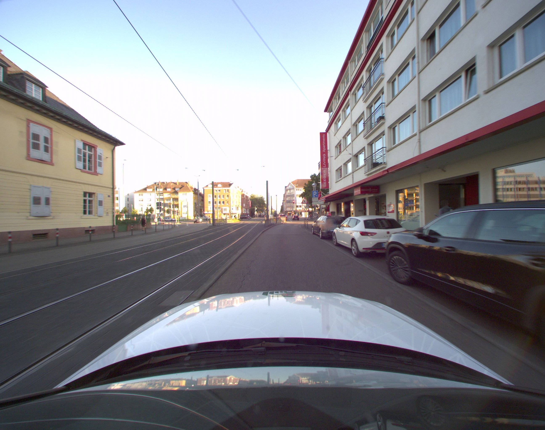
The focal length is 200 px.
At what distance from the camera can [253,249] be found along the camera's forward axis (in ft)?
30.1

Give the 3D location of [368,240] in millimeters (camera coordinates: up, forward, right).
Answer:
(-812, 6310, 2859)

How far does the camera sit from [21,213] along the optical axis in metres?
12.8

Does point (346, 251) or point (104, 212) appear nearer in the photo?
point (346, 251)

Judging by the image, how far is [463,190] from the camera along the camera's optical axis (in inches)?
383

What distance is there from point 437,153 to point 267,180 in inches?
975

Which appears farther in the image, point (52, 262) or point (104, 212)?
point (104, 212)

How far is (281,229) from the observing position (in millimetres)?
21255

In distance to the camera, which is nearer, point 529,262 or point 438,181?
point 529,262

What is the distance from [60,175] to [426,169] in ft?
77.2

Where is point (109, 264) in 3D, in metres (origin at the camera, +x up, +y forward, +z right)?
(-1.56, 6.37, -5.21)

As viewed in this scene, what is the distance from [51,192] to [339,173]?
25.5 m

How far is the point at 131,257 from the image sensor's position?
7.64 meters

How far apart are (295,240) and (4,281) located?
10.6 metres

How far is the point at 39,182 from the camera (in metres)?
13.8

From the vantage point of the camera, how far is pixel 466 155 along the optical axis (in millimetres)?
7000

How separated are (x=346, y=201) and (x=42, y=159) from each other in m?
24.2

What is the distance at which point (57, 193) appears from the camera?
48.8 feet

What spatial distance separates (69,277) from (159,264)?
6.37 feet

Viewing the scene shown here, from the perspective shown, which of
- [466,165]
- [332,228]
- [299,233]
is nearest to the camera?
[466,165]

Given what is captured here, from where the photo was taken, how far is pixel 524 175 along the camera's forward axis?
7.35m

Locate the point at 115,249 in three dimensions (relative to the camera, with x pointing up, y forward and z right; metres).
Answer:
(-1.67, 9.73, -7.68)

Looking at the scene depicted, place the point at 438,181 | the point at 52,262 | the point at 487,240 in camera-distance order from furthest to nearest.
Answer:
the point at 438,181, the point at 52,262, the point at 487,240
